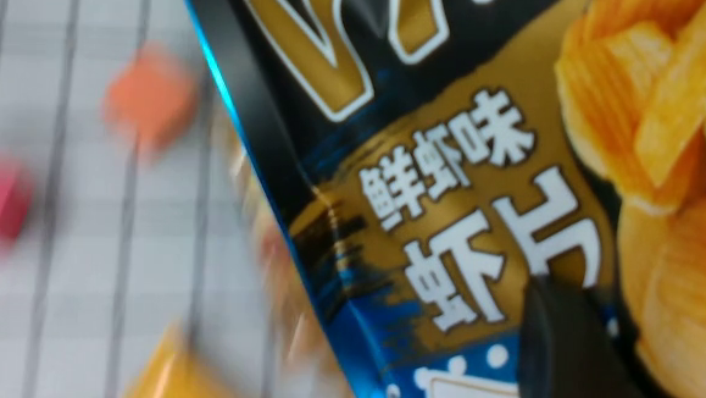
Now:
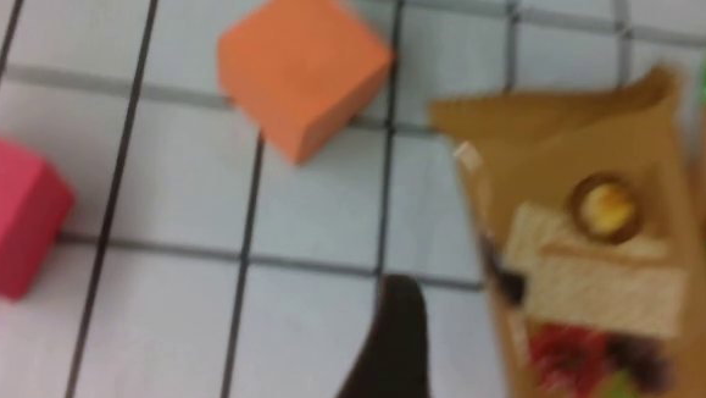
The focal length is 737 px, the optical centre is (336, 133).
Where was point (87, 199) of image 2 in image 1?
[27, 203]
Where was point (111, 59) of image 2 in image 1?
[31, 127]
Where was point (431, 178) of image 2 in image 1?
[216, 170]
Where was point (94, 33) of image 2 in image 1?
[20, 114]
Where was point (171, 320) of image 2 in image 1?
[78, 259]
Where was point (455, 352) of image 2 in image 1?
[232, 258]
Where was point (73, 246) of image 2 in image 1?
[22, 228]
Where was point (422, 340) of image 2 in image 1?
on the gripper
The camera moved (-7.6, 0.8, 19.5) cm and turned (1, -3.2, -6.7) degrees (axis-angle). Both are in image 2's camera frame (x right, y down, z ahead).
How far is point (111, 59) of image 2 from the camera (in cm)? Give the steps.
In image 1: (31, 127)
Lens distortion: small
Without the rotation = (31, 127) rotated by (-1, 3.2, 6.7) degrees = (80, 107)
Parallax in y = 107 − 59 = 48 px
Pixels from centre = 107 − 133 = -26 px
Depth = (focal length × move down − pixels from centre × move ahead) / parallax = (737 × 0.8 − (-26) × 19.5) / 48 = (589.6 − (-507)) / 48 = 1096.6 / 48 = 22.8 cm
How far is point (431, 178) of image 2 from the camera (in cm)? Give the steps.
In image 1: (216, 170)
Lens distortion: small
Without the rotation = (216, 170) rotated by (-1, 3.2, 6.7) degrees = (254, 171)
Parallax in x = 254 − 431 = -177 px
Pixels from centre = 254 − 336 = -82 px
Depth = (focal length × move right − pixels from centre × move ahead) / parallax = (737 × (-7.6) − (-82) × 19.5) / (-177) = (-5601.2 − (-1599)) / (-177) = -4002.2 / (-177) = 22.6 cm
